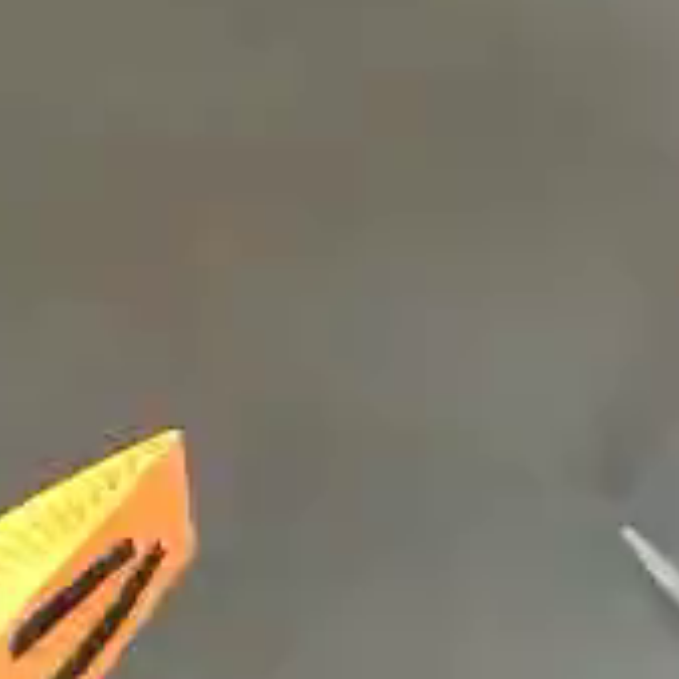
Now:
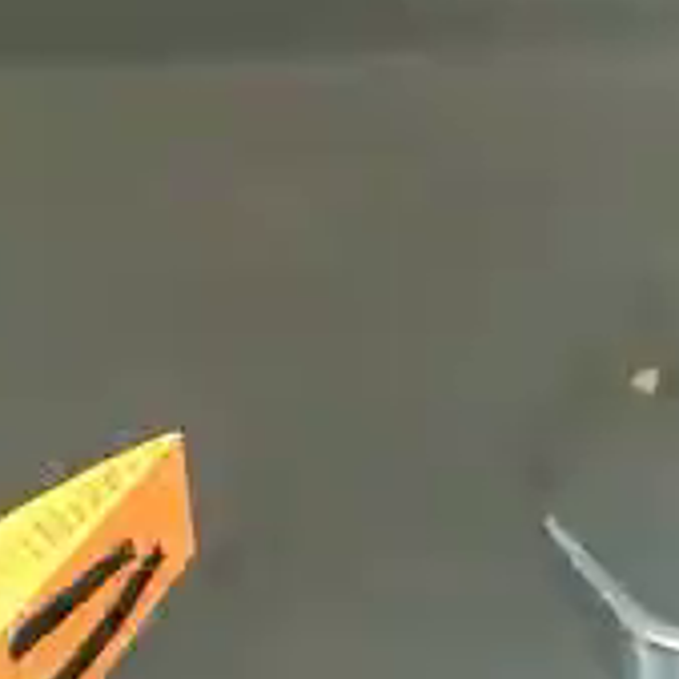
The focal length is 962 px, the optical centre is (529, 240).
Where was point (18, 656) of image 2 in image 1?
on the gripper
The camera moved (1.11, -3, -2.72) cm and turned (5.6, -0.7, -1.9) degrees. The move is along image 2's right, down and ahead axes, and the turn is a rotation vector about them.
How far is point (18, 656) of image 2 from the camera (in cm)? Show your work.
Same point in image 1: it moves with the camera, so can't triangulate
Estimated depth ≈ 13.2 cm
